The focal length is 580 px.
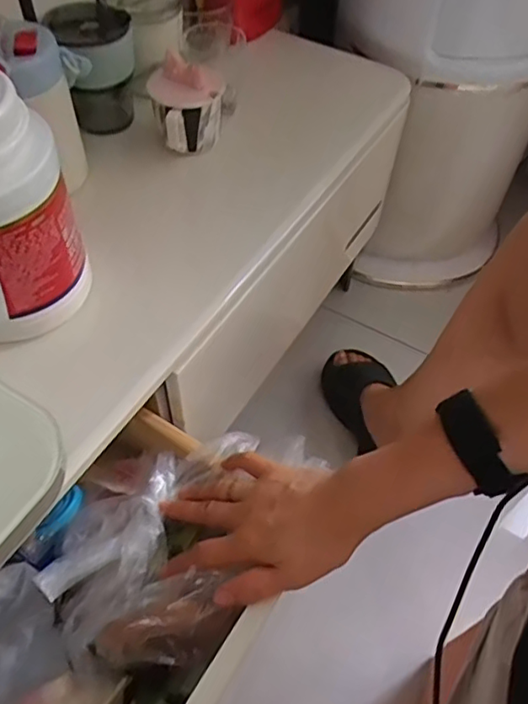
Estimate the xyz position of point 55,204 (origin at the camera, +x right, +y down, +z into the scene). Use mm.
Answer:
(-154, -109, 430)

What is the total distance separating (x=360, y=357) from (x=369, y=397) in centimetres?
10.0

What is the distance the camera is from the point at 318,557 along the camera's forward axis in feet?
1.256

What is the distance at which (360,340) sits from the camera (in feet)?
3.440

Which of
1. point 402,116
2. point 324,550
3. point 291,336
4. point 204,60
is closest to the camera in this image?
point 324,550

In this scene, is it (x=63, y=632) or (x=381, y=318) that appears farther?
(x=381, y=318)

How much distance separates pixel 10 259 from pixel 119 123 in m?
0.329

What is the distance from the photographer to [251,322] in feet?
3.147

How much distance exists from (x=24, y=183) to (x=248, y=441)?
27.0 cm

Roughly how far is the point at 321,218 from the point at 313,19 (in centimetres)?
34.7

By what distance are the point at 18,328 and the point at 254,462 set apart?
0.717 ft

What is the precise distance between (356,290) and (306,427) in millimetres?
339

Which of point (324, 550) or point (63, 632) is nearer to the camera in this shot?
point (324, 550)

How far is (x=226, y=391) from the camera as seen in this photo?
100.7 cm

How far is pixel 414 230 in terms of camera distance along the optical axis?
118.9 centimetres

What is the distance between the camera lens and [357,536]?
38.3 cm

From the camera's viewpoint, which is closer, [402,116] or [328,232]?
[402,116]

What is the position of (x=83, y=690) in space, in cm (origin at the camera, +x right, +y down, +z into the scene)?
(-13.1, 24.7, 42.2)

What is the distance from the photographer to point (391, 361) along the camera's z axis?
101.4cm

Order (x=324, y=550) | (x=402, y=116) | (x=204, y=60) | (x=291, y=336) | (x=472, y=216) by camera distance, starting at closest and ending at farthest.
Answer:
1. (x=324, y=550)
2. (x=204, y=60)
3. (x=402, y=116)
4. (x=291, y=336)
5. (x=472, y=216)

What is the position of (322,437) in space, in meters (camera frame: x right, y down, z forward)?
(0.091, 0.132, 0.896)

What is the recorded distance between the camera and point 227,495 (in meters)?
0.452

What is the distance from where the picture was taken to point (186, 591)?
0.407 metres
